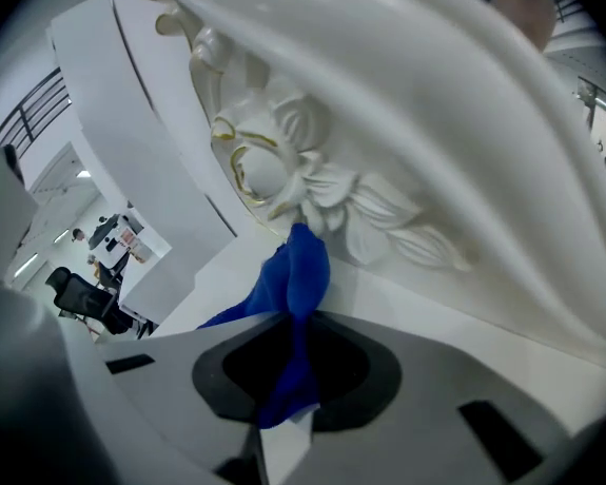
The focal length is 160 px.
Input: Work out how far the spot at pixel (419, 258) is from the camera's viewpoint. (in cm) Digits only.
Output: 8
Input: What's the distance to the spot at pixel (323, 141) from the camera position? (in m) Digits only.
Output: 0.07
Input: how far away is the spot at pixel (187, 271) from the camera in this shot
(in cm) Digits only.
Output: 62
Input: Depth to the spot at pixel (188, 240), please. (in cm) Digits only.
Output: 59
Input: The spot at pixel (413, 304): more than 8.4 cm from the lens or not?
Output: yes
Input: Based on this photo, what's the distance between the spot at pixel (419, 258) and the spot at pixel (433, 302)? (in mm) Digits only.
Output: 50
